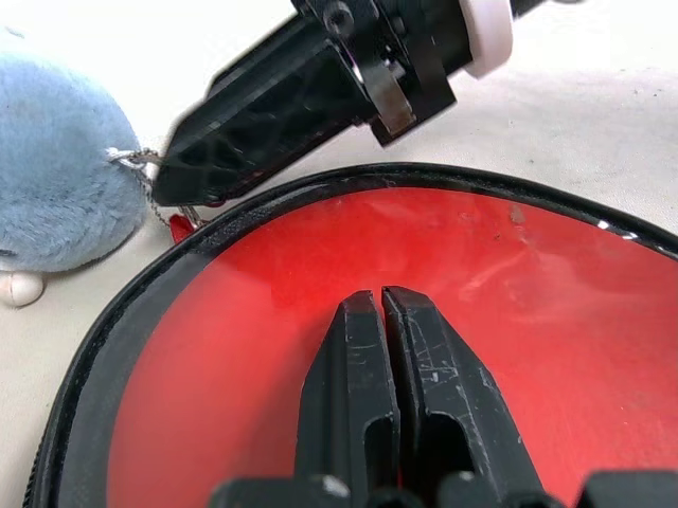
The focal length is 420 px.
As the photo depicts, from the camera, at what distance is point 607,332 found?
106 millimetres

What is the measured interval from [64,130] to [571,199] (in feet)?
0.537

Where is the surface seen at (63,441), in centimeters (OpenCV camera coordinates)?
(-6.1, 4.1, 9.1)

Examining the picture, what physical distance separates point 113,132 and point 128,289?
6.2cm

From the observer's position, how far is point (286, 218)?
13.5cm

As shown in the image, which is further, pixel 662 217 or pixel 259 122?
pixel 662 217

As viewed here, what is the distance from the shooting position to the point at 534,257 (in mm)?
122

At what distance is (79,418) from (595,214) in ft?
0.509

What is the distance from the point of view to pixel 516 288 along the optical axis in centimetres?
11.6

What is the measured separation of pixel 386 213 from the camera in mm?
135

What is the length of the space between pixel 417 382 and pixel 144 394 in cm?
7.0

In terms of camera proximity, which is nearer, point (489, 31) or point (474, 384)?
point (474, 384)

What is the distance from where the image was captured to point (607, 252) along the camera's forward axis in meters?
0.123

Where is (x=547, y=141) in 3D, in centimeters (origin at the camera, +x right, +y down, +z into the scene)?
(9.4, -5.3, 18.9)

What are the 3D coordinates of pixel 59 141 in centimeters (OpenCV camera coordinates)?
(-8.8, -3.7, 12.9)

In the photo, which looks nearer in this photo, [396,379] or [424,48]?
[396,379]

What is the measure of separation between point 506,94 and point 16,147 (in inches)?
8.50

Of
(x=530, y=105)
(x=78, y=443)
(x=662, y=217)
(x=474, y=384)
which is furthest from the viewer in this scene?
(x=530, y=105)

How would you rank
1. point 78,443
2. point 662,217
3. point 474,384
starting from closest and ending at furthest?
point 474,384 → point 78,443 → point 662,217

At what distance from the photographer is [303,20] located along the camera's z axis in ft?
0.346

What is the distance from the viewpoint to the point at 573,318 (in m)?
0.109

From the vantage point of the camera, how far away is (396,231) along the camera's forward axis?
0.131 metres

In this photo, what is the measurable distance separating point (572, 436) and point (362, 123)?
3.72 inches
